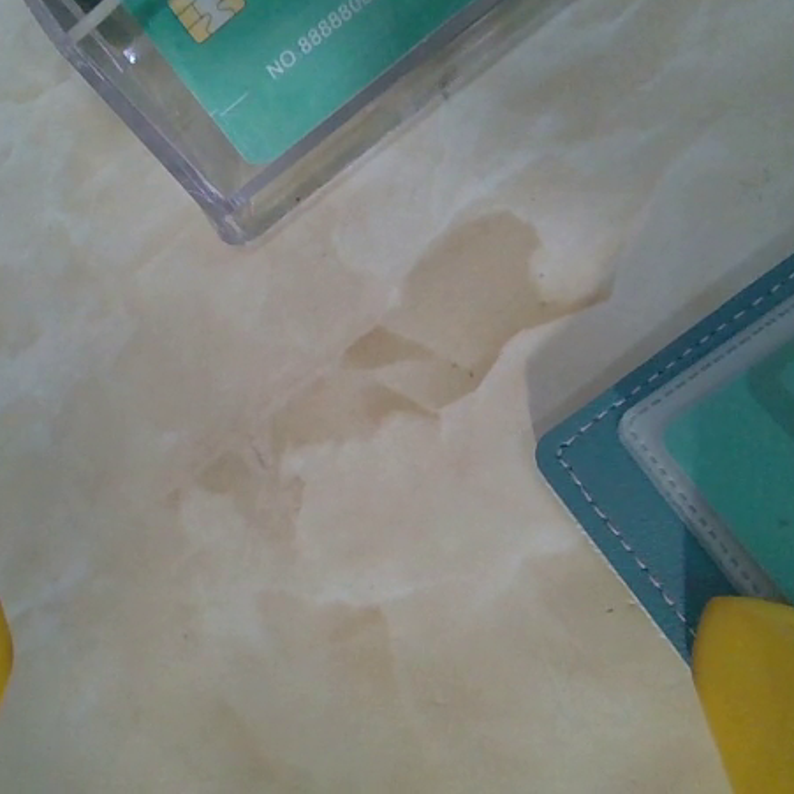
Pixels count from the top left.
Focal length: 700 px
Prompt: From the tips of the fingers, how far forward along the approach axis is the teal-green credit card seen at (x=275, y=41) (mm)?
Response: 64

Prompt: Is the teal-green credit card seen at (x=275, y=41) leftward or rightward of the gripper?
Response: left

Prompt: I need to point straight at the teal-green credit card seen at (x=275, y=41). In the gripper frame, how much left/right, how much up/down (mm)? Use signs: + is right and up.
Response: -13, 72

